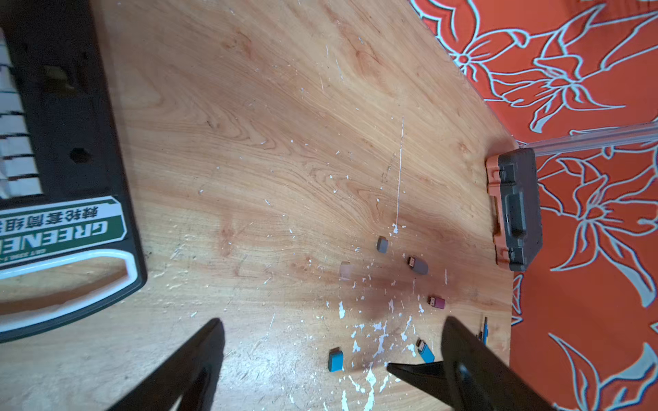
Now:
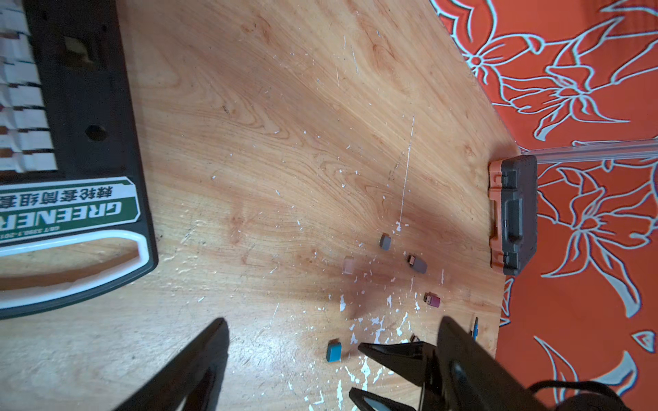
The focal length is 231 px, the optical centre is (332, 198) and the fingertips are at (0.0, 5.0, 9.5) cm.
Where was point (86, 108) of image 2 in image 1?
[70, 132]
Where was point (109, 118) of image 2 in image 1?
[92, 140]
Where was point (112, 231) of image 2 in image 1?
[99, 251]
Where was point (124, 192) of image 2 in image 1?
[109, 211]
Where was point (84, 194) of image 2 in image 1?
[70, 216]
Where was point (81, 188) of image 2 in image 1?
[66, 210]
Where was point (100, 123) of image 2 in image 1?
[84, 145]
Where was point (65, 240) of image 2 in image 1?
[53, 262]
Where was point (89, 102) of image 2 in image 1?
[72, 126]
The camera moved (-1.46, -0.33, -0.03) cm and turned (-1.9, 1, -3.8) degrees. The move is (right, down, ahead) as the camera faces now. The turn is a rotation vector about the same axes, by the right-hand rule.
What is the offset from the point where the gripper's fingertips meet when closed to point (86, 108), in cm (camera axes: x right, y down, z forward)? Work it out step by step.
Match in image 1: (70, 132)
Lens distortion: small
With the camera's turn undone = (70, 132) rotated by (1.9, -1, 3.8) degrees = (63, 104)
Shift in x = 63 - 86 = -23 px
Pixels from centre = 63 - 332 = -269 px
Depth = (focal length · move right - pixels from centre · move ahead) / shift = (231 · (-1.46) - (-269) · (-0.03)) / (-23) = (-337.26 - 8.07) / (-23) = -345.33 / (-23) = 15.0 cm
Right of the camera ≈ -16.1 cm
Down from the camera ≈ -5.5 cm
From the fingertips = (right, down, depth) - fingertips = (-16.1, -5.5, 15.0) - (0.0, 5.0, 9.5) = (-16.1, -10.5, 5.5) cm
Between the fingers? no
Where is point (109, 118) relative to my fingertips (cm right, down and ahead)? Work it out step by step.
Match in image 1: (92, 140)
Lens distortion: small
With the camera's turn undone = (92, 140) rotated by (1.9, -1, 3.8) degrees = (86, 114)
Shift in x = 86 - 109 = -23 px
Pixels from centre = 86 - 332 = -246 px
Depth = (focal length · move right - pixels from centre · move ahead) / shift = (231 · (-1.46) - (-246) · (-0.03)) / (-23) = (-337.26 - 7.38) / (-23) = -344.64 / (-23) = 15.0 cm
Right of the camera ≈ -14.6 cm
Down from the camera ≈ -4.9 cm
From the fingertips = (right, down, depth) - fingertips = (-14.6, -4.9, 15.0) - (0.0, 5.0, 9.5) = (-14.6, -9.9, 5.5) cm
Between the fingers? no
